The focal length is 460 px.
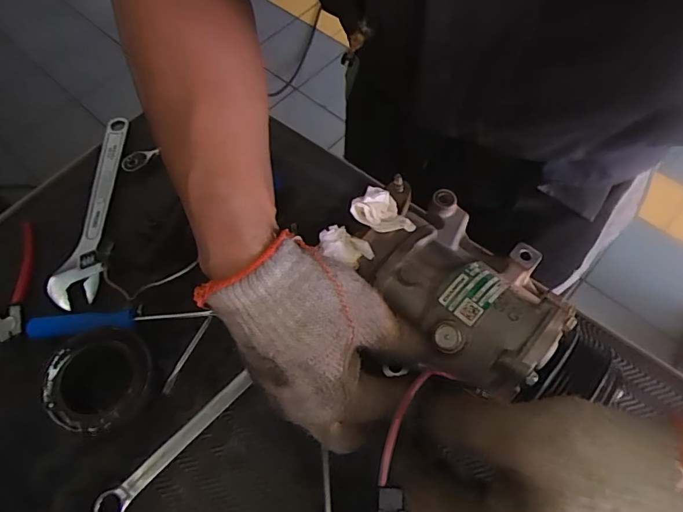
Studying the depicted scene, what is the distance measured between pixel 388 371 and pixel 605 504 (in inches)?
5.87

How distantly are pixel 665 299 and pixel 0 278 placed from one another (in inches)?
60.50

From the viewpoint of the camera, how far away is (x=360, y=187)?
0.52 meters

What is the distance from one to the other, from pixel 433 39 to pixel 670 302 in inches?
55.80

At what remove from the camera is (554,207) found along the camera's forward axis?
450mm

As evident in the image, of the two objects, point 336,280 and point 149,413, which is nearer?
point 336,280

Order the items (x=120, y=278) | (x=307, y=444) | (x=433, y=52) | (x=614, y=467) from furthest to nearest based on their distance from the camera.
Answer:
1. (x=120, y=278)
2. (x=307, y=444)
3. (x=433, y=52)
4. (x=614, y=467)

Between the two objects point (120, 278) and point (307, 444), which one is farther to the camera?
point (120, 278)

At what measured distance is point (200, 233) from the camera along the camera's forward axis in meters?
0.28

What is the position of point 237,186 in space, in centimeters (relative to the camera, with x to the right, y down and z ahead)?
(-6.1, -4.1, 27.2)

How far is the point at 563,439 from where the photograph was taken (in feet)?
0.69

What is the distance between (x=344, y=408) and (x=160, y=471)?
0.21m

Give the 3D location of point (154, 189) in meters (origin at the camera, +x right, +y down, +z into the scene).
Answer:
(-0.202, -0.072, 0.498)

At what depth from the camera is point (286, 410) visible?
0.27m

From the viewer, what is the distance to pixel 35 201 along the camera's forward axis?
0.51 m

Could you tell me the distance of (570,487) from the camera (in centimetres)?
20.1

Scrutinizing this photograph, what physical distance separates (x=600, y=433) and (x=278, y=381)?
0.16 meters

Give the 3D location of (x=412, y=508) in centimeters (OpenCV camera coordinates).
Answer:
(3.7, 13.2, 24.0)

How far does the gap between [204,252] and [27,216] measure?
0.34 m

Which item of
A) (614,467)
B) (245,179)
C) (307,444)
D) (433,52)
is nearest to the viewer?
(614,467)

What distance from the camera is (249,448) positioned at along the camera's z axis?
39.3 cm

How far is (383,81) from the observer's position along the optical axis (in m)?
0.52

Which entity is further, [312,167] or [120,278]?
[312,167]
